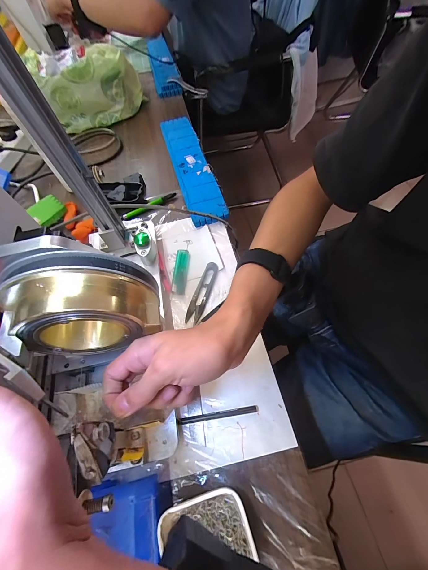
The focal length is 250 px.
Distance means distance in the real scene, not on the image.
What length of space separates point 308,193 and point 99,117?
60.7 centimetres

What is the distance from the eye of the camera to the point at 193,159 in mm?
525

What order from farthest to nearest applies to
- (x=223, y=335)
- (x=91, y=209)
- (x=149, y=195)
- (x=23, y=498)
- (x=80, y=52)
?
1. (x=80, y=52)
2. (x=149, y=195)
3. (x=91, y=209)
4. (x=223, y=335)
5. (x=23, y=498)

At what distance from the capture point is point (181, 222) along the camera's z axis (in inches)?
17.84

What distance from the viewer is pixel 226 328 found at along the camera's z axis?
203 millimetres

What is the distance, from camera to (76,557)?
0.090 metres

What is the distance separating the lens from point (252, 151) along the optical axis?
151.6 centimetres

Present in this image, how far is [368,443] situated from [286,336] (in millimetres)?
210

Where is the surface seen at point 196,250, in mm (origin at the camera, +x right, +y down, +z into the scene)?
(-29, -58, 413)

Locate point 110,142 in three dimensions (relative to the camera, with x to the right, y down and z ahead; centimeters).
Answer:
(-25.4, -35.1, 60.5)

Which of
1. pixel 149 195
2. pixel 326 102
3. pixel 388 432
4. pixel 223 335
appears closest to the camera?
pixel 223 335

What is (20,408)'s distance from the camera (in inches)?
4.33

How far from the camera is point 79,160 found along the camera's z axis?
307 millimetres

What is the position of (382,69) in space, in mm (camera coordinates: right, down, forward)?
(667, -852, 970)

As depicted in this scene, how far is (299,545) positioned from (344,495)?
2.573 ft

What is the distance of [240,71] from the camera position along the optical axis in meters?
0.821

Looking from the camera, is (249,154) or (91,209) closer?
(91,209)

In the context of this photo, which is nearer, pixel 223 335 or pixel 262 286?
pixel 223 335

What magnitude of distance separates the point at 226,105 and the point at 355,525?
1484 millimetres

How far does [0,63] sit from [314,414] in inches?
21.58

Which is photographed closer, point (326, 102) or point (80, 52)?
point (80, 52)

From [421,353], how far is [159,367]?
0.291 metres

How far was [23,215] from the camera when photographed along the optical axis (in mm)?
355
